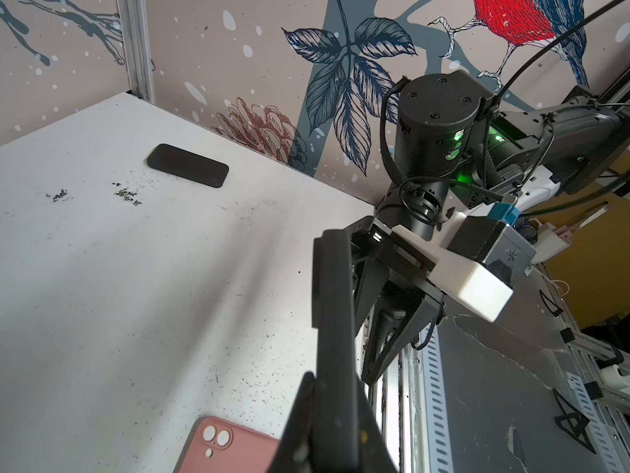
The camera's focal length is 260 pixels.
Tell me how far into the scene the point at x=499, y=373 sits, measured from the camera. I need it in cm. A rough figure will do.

Approximately 52 centimeters.

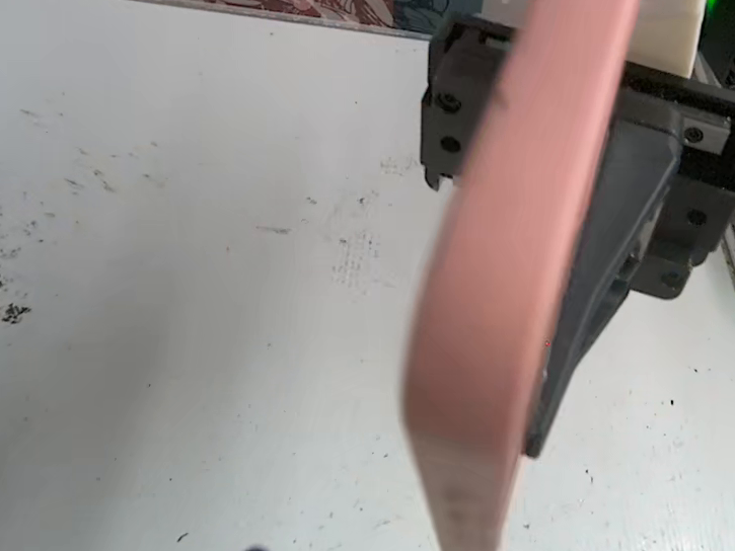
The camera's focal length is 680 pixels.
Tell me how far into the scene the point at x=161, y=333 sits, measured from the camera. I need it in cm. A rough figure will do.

Approximately 46 centimeters.

